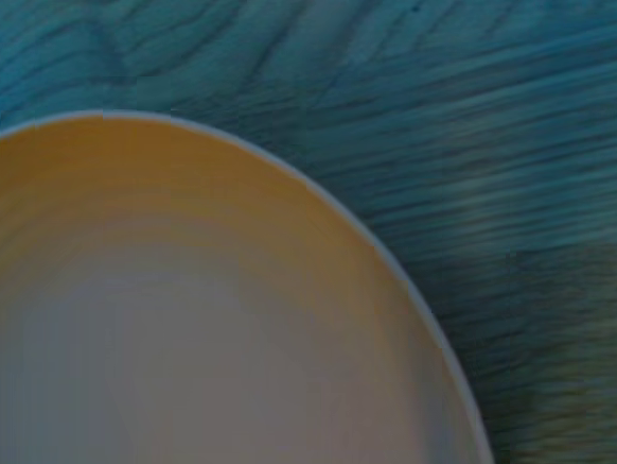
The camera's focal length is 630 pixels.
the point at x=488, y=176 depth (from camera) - 16 centimeters
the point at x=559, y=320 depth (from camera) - 15 centimeters
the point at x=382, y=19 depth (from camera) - 17 centimeters
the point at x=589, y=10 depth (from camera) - 15 centimeters
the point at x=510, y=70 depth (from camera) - 16 centimeters
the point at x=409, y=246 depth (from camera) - 16 centimeters
